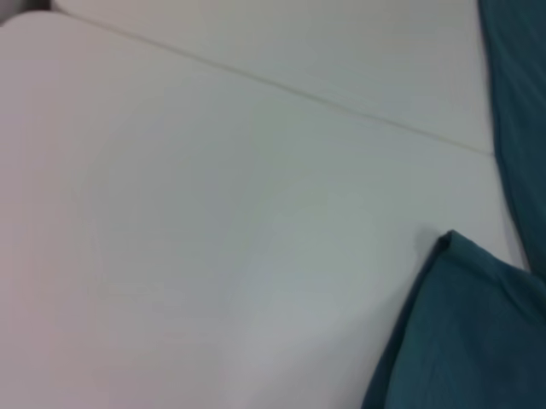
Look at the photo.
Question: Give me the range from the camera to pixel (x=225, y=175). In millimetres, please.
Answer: ~296 millimeters

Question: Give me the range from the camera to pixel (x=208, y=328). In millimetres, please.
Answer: ~234 millimeters

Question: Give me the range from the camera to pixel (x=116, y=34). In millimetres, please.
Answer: ~352 millimeters

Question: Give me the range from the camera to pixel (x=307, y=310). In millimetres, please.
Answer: ~253 millimeters

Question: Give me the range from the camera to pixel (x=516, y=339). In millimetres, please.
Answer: ~269 millimeters

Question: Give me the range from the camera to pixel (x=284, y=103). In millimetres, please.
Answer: ~353 millimeters

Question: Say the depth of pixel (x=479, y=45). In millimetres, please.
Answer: ~480 millimeters

